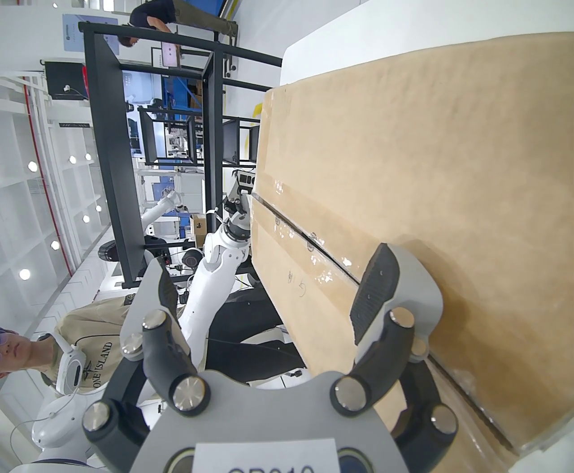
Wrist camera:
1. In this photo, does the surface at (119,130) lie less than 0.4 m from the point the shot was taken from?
No
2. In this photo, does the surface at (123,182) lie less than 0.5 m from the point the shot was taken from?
No
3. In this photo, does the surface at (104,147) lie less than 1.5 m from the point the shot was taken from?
Yes
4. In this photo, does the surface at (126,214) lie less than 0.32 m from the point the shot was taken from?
No
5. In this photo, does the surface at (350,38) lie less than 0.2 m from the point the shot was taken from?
No
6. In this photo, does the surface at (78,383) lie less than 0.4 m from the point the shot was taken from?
No
